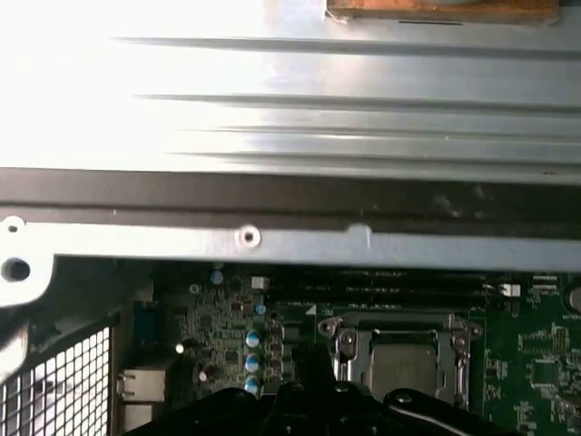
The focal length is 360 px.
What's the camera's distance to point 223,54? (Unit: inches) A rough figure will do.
Depth: 10 in.
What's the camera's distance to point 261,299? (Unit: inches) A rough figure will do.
Depth: 8 in.
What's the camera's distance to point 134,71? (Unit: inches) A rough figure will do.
Depth: 10 in.
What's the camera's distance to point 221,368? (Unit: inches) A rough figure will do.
Depth: 9 in.
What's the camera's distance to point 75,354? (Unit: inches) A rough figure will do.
Depth: 6 in.
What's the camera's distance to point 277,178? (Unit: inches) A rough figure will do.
Depth: 3 in.
